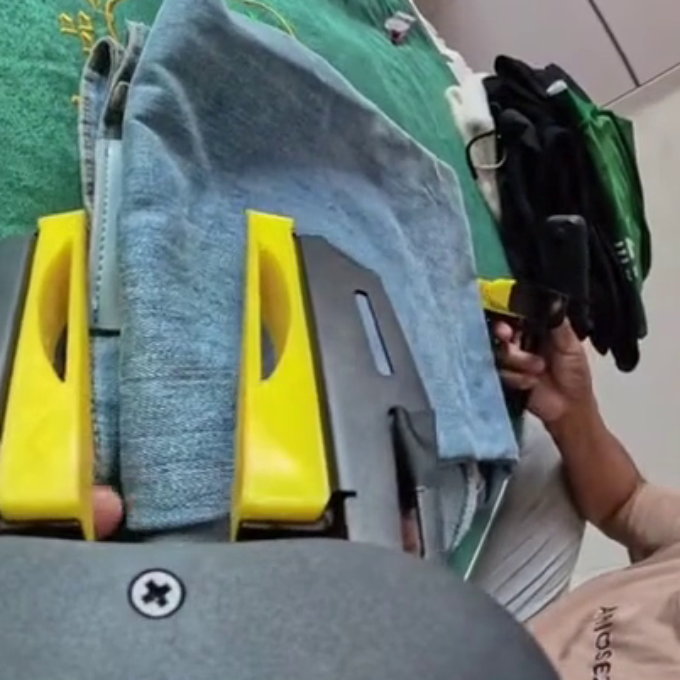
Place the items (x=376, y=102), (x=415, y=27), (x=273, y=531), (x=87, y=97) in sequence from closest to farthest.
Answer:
(x=273, y=531) < (x=87, y=97) < (x=376, y=102) < (x=415, y=27)

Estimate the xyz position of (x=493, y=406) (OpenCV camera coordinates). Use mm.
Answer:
(143, 64, 449)

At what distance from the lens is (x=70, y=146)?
0.168m

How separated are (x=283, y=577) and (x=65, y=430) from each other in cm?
4.0

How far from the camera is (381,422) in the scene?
0.085m

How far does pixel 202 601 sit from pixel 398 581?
25 mm

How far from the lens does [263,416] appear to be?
79mm

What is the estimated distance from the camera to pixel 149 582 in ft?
0.170

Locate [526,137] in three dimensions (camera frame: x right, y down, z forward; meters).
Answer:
(0.343, -0.320, 0.774)

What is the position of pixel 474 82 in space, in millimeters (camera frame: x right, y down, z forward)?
(304, -491, 884)

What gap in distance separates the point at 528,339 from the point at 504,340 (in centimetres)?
2.7

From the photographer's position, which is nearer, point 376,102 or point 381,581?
point 381,581

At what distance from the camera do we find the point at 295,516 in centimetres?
7.2

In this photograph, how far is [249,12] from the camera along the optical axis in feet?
1.122

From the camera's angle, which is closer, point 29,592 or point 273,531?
point 29,592

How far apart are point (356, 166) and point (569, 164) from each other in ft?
2.005

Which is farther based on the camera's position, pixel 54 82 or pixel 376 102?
pixel 376 102

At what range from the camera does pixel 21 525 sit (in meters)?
0.057

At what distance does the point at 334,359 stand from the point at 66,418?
48mm

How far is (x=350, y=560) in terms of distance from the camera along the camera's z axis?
0.199ft

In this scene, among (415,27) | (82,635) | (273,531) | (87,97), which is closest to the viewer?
(82,635)

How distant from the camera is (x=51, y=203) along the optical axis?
0.155 meters

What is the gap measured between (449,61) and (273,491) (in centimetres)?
119.2
